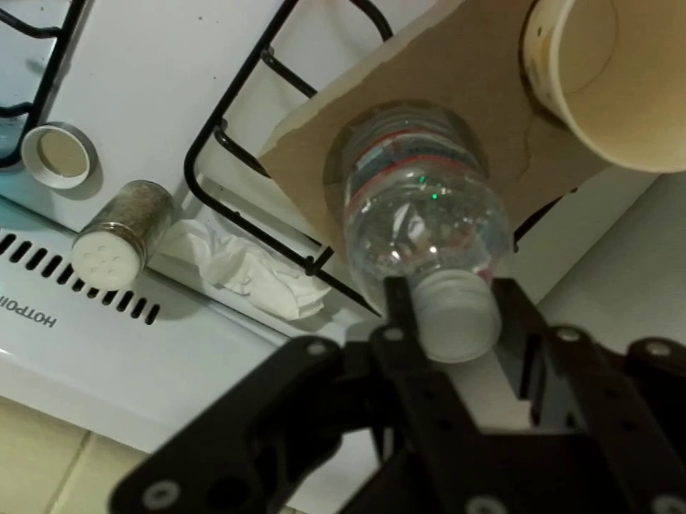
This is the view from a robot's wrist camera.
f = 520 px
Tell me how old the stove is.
I can't tell the stove's age from this photo.

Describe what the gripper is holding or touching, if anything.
The gripper has its fingers around the white cap of a clear plastic bottle.

Guess how far the spot at (x=124, y=227) is from the lens.
Along the camera's viewing axis, the spot at (x=124, y=227) is 323 mm out.

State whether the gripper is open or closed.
Partly open, around a bottle cap

